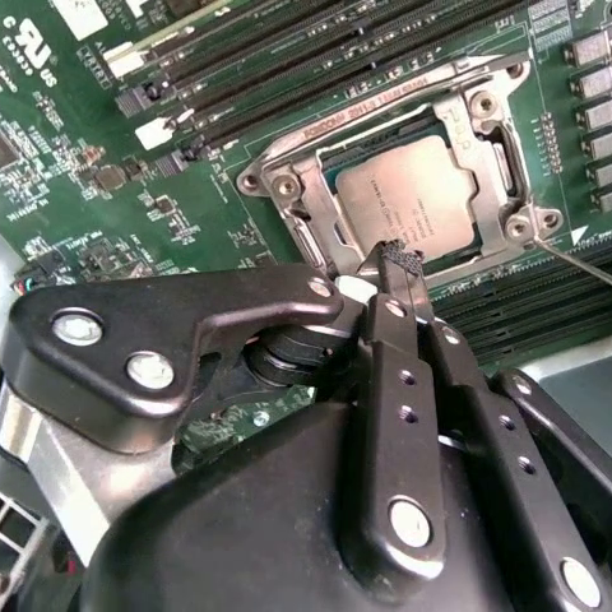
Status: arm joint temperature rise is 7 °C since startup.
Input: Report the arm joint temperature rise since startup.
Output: 7 °C
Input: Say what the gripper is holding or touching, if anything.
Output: The gripper does not appear to be holding anything, though its fingertips are over the edge of the processor socket.
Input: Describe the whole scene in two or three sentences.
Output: A black robotic gripper with metal fasteners reaches over a green circuit board. A square processor with a metal lid sits in a socket with a silver frame, with long dark memory slots on either side of it. Small electronic components are scattered across the board.
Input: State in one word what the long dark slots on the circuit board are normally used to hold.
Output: Memory
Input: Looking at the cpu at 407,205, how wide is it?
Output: around 4.4 centimeters
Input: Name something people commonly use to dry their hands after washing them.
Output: A towel
